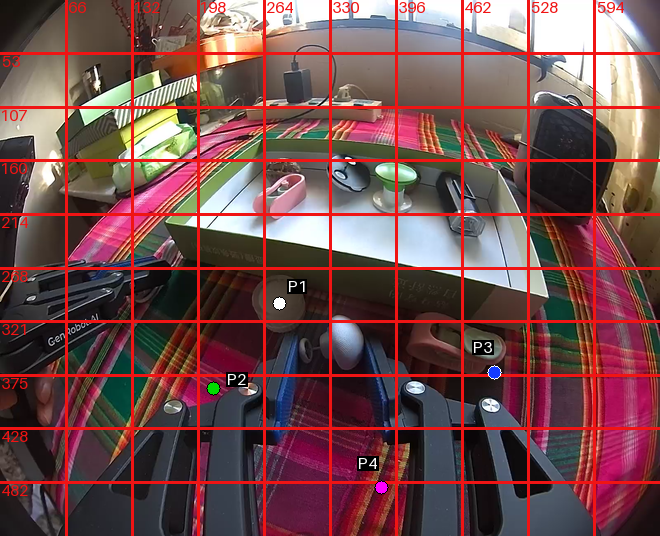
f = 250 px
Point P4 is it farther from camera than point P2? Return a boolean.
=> False
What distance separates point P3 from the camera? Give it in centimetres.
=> Depth: 11.0 cm.
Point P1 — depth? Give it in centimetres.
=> Looks like 12.7 cm.
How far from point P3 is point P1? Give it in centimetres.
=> The distance is about 12.4 cm.
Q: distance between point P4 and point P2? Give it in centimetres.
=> About 9.7 cm, straight-line.
